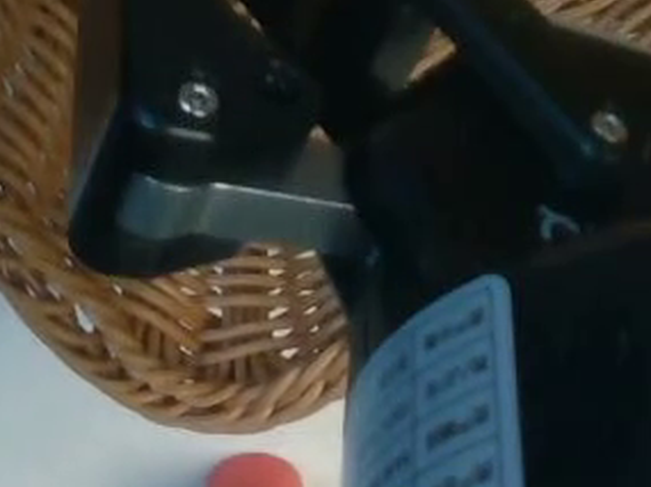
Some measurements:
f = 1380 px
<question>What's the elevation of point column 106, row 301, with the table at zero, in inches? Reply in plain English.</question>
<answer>It's 2.4 in up.</answer>
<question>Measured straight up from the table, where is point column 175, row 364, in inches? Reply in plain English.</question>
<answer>It's 2.5 in up.</answer>
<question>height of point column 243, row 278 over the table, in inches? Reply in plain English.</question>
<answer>Its height is 1.7 in.</answer>
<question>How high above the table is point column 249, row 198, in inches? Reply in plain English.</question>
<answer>Its height is 7.0 in.</answer>
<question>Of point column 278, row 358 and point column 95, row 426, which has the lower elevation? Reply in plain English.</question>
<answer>It's point column 95, row 426.</answer>
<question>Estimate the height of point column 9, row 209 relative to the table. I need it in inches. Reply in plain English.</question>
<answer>It's 2.4 in up.</answer>
